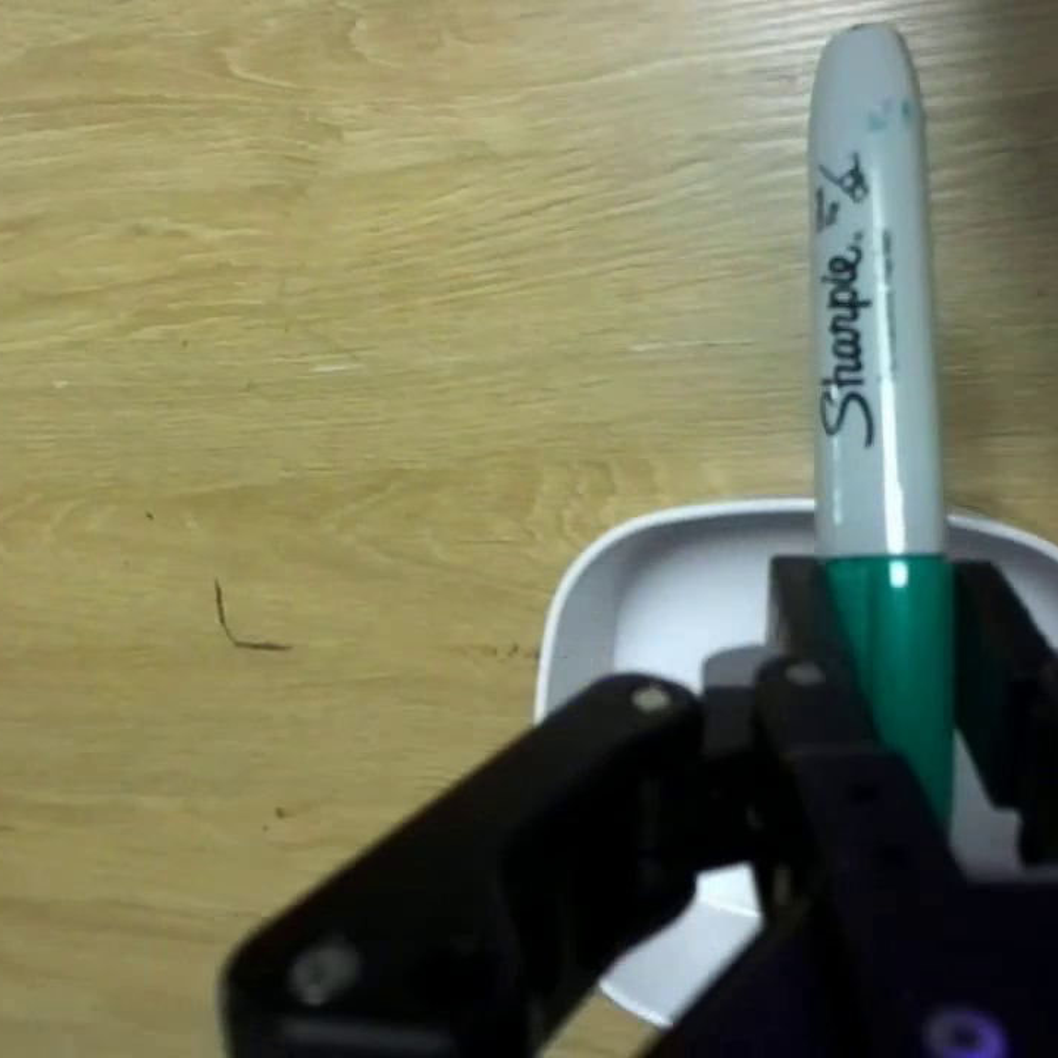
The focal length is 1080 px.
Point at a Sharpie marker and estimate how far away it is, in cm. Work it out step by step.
Pixel: (873, 299)
Opposite edges: (817, 428), (938, 420)
Span in the image = √((938 - 817)² + (428 - 420)²) = 121 px
True span ≈ 1.9 cm
Distance from the camera = focal length × true span / span in the image = 1080 × 1.9 / 121 = 17.0 cm
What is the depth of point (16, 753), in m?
0.454
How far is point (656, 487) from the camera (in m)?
0.368
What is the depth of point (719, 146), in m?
0.342
